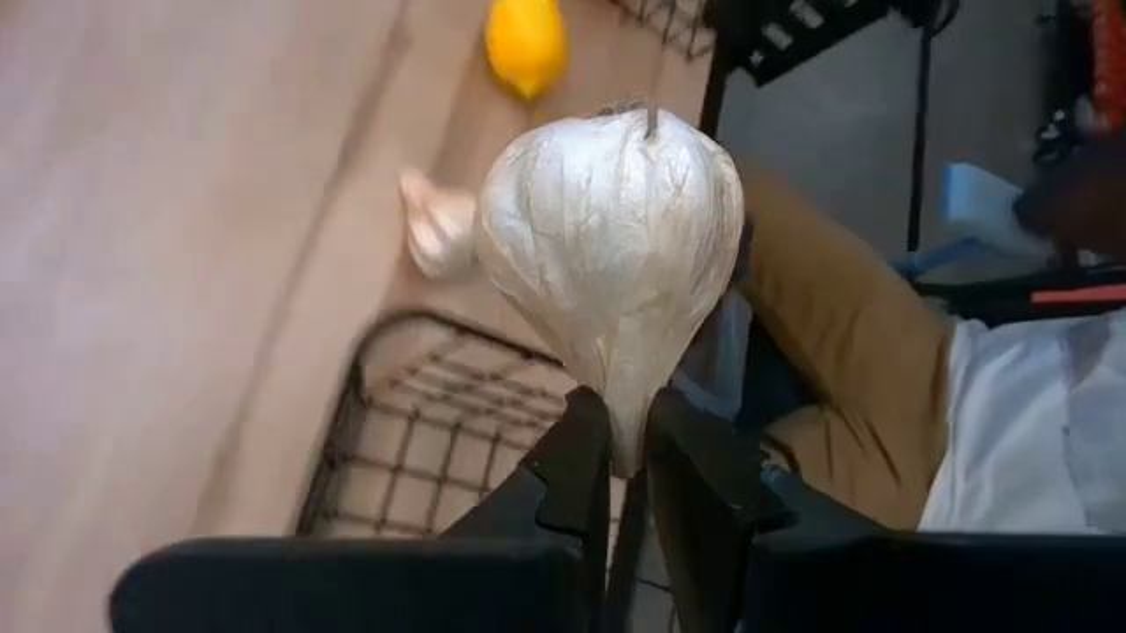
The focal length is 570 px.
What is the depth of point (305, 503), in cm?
27.8
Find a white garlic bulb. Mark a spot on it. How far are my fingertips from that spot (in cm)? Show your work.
Where the fingertips would meet: pixel (620, 422), depth ≈ 11.0 cm
White garlic bulb: pixel (611, 203), depth ≈ 9.2 cm
Ahead = object depth - fingertip depth = 9.2 - 11.0 = -1.8 cm
Right of the fingertips ≈ -0.3 cm
Down from the fingertips ≈ -3.8 cm
Total distance = √(ahead² + right² + down²) = √((-1.8)² + (-0.3)² + (-3.8)²) = 4.2 cm
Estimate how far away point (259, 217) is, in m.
0.285
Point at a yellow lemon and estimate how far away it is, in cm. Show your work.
Position in the image: (525, 34)
Edge pixels: (488, 50), (565, 50)
Span in the image = 565 - 488 = 77 px
Actual span ≈ 4.6 cm
Depth = focal length × actual span / span in the image = 570 × 4.6 / 77 = 34.1 cm
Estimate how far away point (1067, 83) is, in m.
2.213
